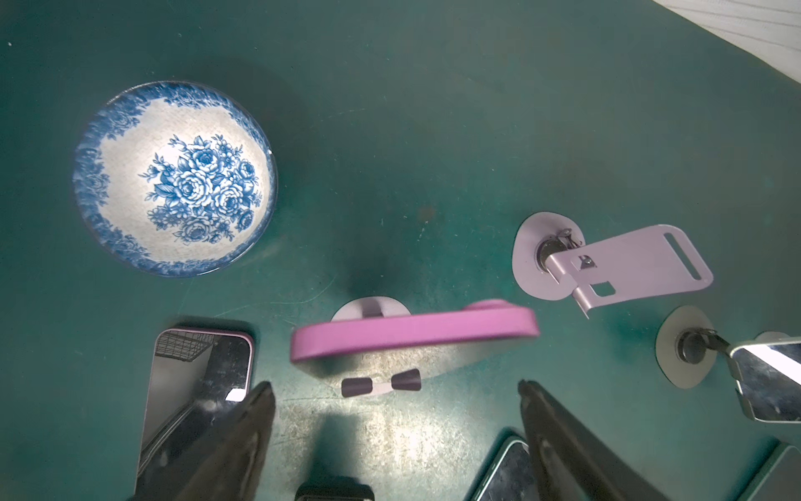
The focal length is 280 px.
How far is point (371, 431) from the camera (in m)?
0.253
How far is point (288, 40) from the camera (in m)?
0.246
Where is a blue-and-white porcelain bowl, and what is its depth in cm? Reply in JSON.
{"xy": [176, 181], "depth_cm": 21.8}
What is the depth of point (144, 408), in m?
0.223
